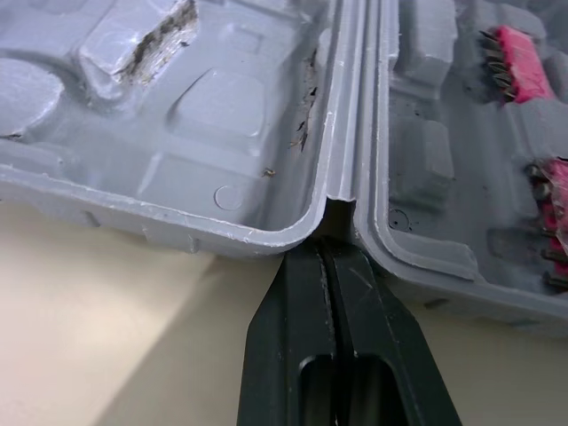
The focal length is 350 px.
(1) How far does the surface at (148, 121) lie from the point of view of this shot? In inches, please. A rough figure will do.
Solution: About 4 in.
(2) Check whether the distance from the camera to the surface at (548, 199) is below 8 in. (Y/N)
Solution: Y.
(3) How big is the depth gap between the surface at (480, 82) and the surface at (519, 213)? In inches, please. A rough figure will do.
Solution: About 1 in.
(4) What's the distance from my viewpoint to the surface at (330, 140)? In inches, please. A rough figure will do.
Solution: About 3 in.
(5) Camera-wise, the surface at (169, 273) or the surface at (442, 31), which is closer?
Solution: The surface at (169, 273).
